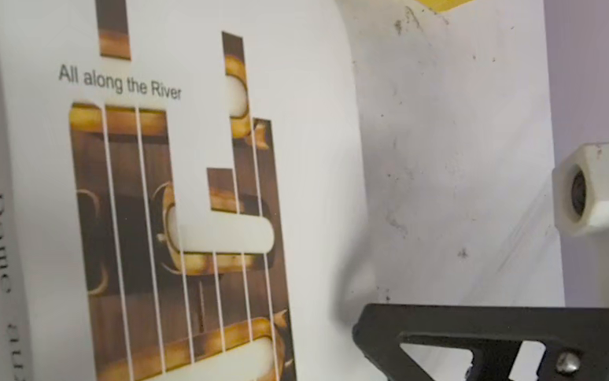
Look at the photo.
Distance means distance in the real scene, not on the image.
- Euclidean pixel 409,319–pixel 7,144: 15.1 cm.
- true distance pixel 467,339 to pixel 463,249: 19.3 cm.
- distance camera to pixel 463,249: 39.4 cm.
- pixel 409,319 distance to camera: 20.4 cm.
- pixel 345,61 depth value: 24.9 cm.
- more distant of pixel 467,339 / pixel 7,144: Pixel 467,339.
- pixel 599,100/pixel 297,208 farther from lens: Pixel 599,100.
